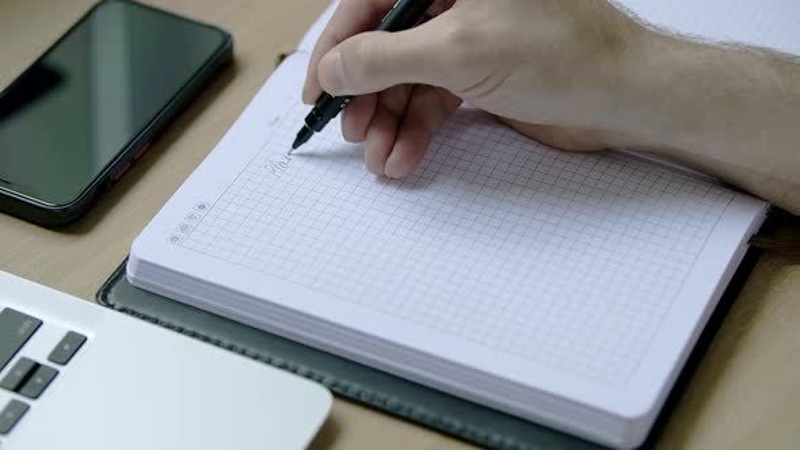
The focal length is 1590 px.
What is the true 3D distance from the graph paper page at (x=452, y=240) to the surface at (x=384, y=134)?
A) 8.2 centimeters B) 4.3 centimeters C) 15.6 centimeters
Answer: B)
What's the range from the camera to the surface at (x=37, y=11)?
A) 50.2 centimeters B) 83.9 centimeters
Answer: A)
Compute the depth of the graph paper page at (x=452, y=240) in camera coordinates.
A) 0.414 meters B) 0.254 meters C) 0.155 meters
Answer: A)
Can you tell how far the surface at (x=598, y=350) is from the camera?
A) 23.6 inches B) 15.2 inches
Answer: B)
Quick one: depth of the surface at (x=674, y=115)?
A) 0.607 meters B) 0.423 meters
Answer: B)
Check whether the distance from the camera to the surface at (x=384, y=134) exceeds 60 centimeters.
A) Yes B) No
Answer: B)
